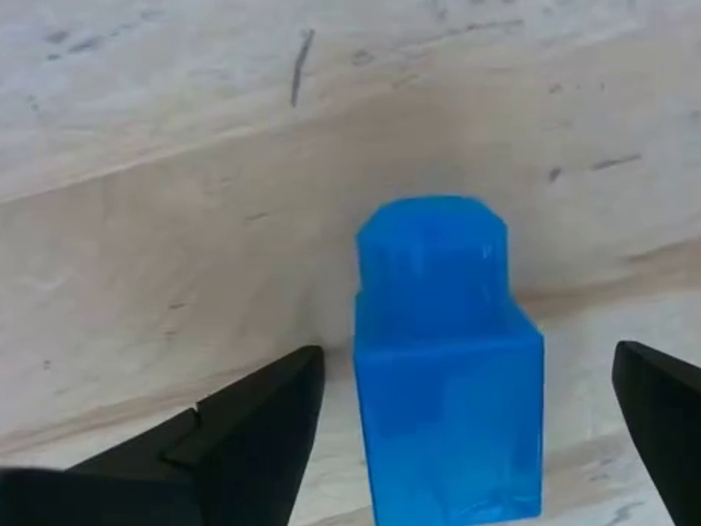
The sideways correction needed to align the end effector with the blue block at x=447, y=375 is 0.5cm left.
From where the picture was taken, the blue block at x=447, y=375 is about 8.4cm away.
